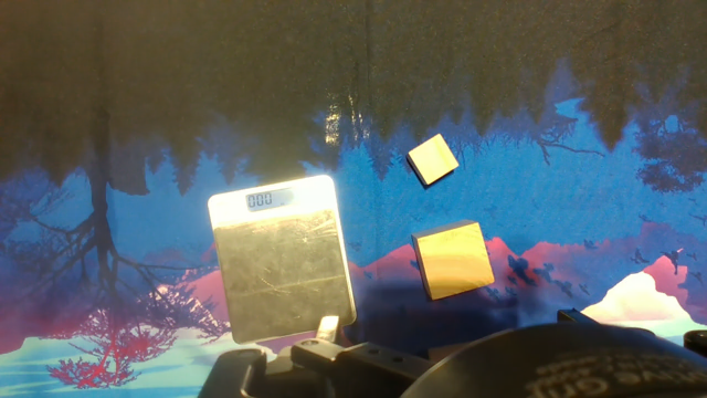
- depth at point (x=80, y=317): 0.429 m
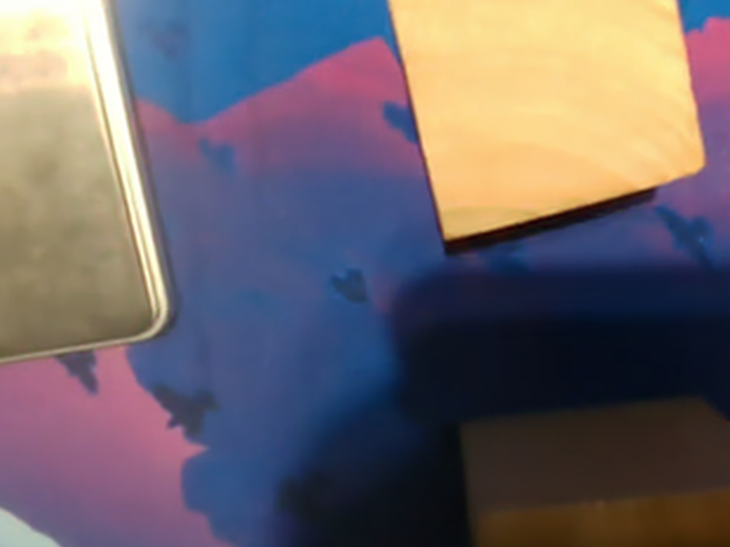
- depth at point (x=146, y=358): 0.248 m
